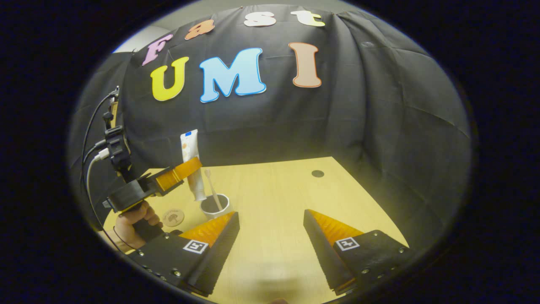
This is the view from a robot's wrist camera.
pixel column 220, row 223 observed depth = 11.1 cm
far object pixel column 217, row 194 vs pixel column 322, row 252 = Pixel column 217, row 194
pixel column 273, row 81 range from camera = 55.8 cm
straight-line distance pixel column 370, row 129 to pixel column 217, row 194 = 75.7 cm
pixel column 220, row 223 → pixel column 273, row 81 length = 65.7 cm
pixel column 277, row 109 z-depth = 62.7 cm
measured depth of pixel column 370, row 129 = 56.0 cm
